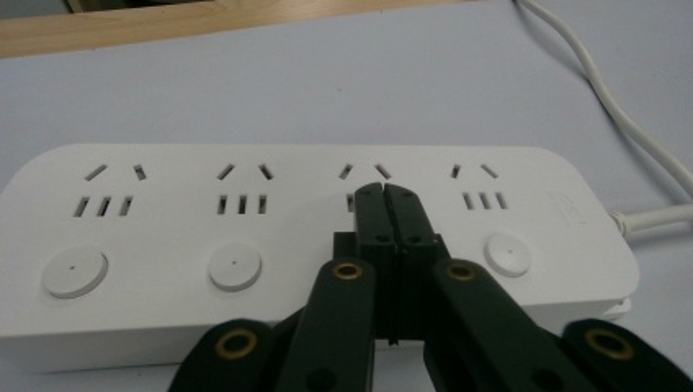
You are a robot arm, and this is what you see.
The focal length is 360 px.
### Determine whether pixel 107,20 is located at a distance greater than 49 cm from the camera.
nope

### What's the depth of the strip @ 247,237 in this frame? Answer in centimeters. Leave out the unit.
10.8

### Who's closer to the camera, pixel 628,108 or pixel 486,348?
pixel 486,348

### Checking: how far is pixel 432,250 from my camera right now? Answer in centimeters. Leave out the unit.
7.8

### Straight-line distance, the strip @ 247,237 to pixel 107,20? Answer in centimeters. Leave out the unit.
26.9

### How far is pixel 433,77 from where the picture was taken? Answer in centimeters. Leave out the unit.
22.7

